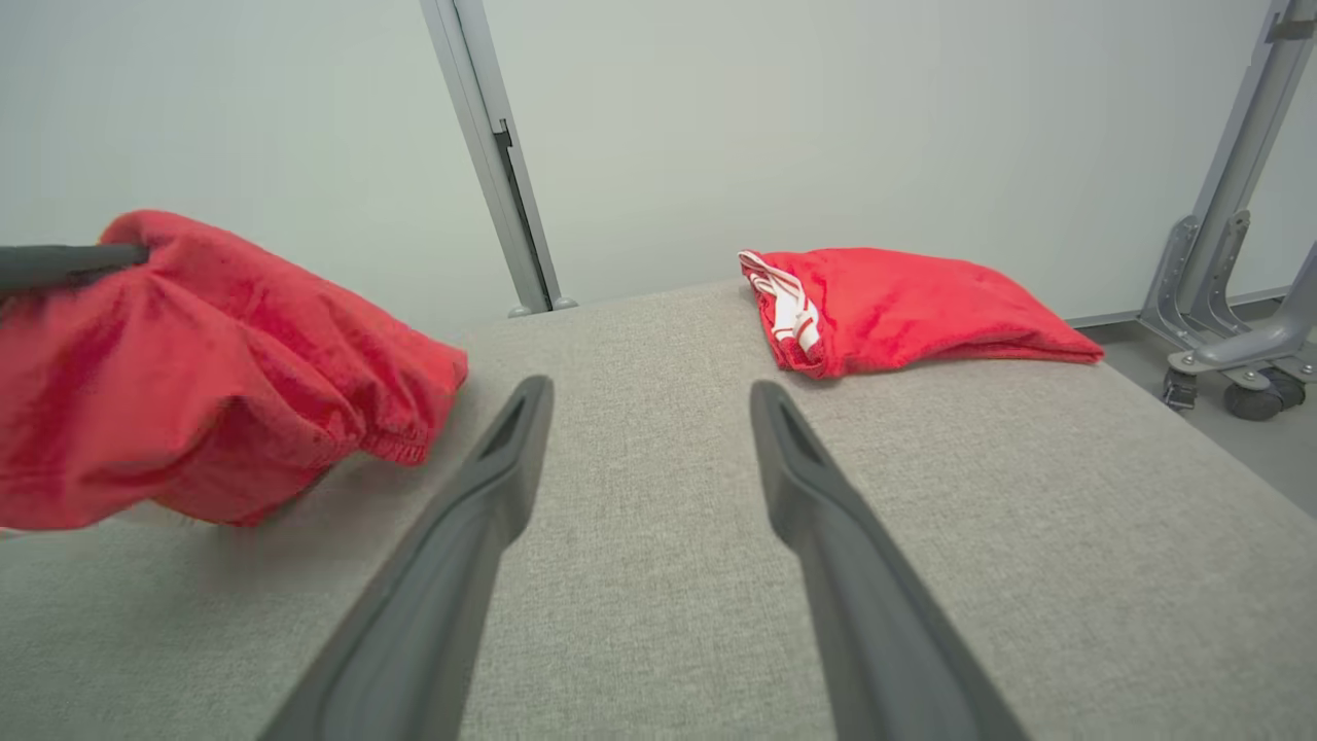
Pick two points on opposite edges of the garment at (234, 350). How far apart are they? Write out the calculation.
Real size ≈ 14.1 cm
Opposite edges: (234, 234), (234, 525)
Size in the image = 525 - 234 = 291 px
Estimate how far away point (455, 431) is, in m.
0.317
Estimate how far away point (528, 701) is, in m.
0.186
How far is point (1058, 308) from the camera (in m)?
0.803
